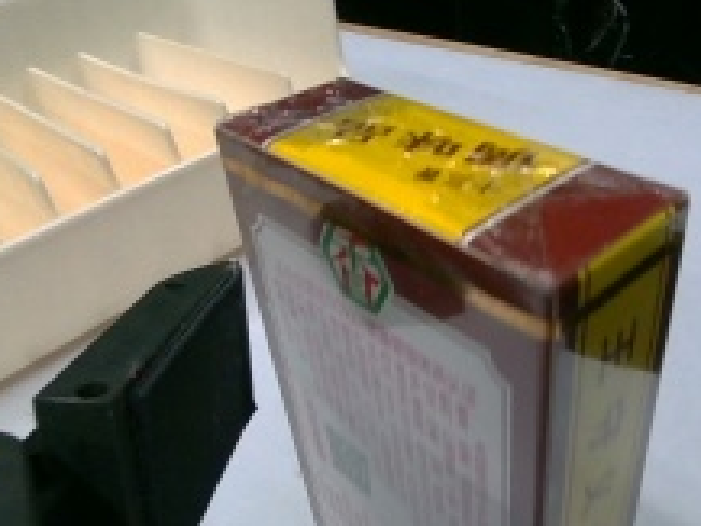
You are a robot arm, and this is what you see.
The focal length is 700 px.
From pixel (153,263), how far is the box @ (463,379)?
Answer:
21.4 centimeters
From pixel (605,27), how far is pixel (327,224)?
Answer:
194.6 centimeters
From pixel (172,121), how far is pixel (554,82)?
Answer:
22.3 centimeters
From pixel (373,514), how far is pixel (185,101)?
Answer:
21.9 centimeters
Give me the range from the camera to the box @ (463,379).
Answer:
The box @ (463,379) sits about 7.0 centimeters away.
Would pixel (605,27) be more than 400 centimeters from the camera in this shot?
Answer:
no
